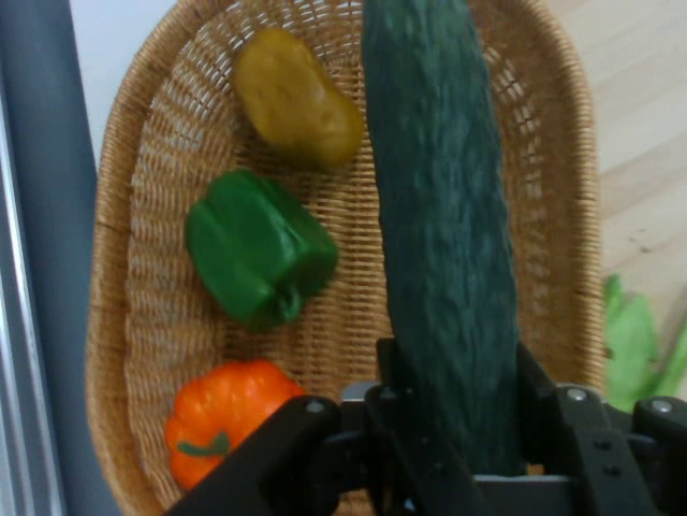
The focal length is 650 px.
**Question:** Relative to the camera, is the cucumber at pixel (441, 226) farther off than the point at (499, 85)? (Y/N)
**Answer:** N.

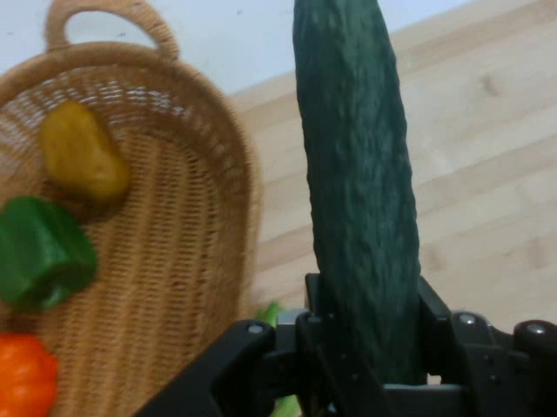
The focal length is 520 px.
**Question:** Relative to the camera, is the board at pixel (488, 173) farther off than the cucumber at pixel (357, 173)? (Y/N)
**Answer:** Y.

